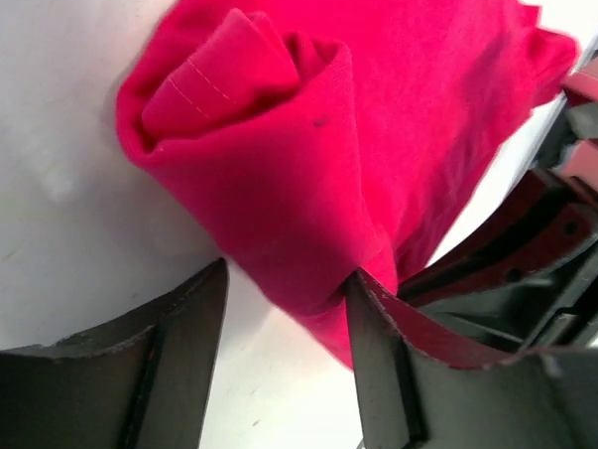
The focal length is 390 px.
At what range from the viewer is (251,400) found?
7.69 inches

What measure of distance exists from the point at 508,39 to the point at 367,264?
186 mm

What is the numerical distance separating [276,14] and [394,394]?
0.116 m

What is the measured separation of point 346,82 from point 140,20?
5.9 centimetres

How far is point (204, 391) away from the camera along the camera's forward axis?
11.9 centimetres

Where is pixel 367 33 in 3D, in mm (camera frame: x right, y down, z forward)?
(28, -77, 155)

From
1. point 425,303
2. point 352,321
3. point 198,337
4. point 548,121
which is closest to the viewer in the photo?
point 198,337

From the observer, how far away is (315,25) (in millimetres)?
138

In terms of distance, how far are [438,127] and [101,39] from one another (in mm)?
181

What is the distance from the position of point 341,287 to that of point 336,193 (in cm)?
4.4

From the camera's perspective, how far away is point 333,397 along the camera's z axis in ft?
0.865

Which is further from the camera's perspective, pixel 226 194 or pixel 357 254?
pixel 357 254

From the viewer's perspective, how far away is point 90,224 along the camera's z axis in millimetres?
111

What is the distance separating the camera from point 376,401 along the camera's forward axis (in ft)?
0.296

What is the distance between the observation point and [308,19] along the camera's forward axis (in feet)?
0.443

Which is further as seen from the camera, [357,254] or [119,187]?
[357,254]

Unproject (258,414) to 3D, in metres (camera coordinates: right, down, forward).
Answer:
(-0.021, 0.100, 0.204)

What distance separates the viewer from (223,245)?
0.132 metres

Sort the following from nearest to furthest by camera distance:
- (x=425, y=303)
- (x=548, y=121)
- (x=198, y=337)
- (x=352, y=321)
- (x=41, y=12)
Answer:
(x=41, y=12) < (x=198, y=337) < (x=352, y=321) < (x=425, y=303) < (x=548, y=121)

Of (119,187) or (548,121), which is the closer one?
(119,187)

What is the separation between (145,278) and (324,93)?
8.3 cm

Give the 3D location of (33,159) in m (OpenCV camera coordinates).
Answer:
(-0.066, -0.016, 0.096)

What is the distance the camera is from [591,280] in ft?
0.584
